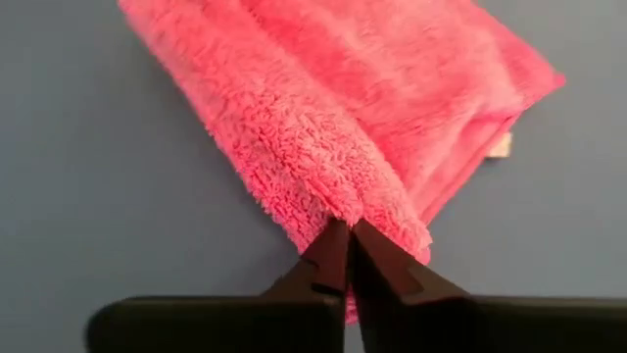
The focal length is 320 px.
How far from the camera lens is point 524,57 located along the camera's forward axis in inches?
7.21

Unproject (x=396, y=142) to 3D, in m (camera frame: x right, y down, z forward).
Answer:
(0.037, -0.016, 0.142)

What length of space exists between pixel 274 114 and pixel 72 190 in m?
0.075

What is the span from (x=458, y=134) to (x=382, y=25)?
0.232 ft

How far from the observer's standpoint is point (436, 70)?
16.2 centimetres

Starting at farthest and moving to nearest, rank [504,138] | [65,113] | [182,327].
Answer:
[504,138] → [65,113] → [182,327]

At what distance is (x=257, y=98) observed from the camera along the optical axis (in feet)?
0.396

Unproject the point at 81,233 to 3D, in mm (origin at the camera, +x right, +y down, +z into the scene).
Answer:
(-78, 19, 105)

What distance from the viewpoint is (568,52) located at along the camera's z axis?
21.5cm

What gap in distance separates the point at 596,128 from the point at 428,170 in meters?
0.138

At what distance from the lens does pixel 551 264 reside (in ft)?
0.504

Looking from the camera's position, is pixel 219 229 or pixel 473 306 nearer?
pixel 473 306

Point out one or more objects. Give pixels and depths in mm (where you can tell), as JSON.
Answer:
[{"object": "towel", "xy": [323, 117], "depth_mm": 125}, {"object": "small white tag", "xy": [502, 147]}]

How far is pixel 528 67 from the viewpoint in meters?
0.181

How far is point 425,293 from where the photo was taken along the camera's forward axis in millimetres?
61

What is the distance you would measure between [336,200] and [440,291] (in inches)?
2.13

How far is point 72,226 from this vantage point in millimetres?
105

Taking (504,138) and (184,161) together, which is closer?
(184,161)
